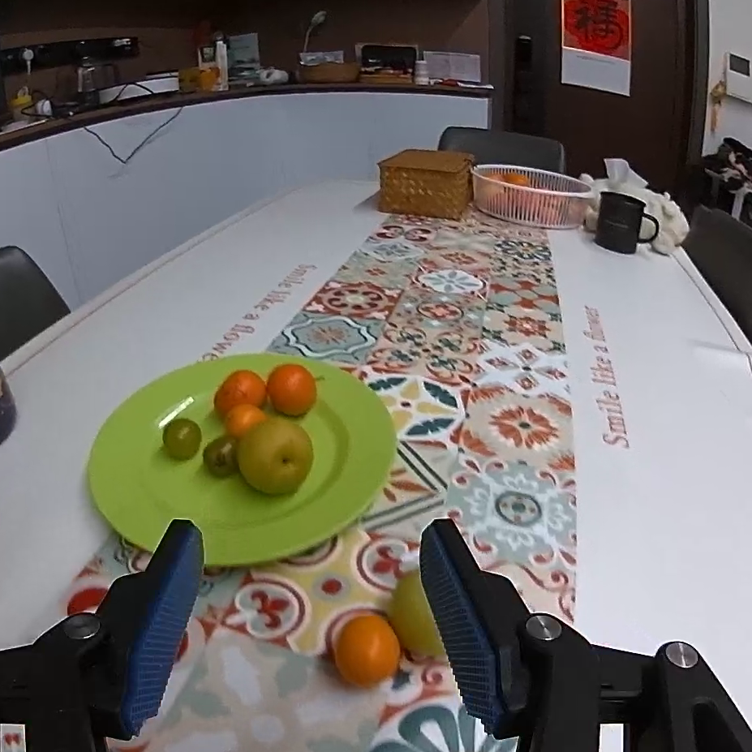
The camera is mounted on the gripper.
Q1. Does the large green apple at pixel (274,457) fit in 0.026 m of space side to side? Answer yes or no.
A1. No.

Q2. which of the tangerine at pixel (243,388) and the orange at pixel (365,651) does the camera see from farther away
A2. tangerine

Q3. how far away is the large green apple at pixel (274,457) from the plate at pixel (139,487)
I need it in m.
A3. 0.103

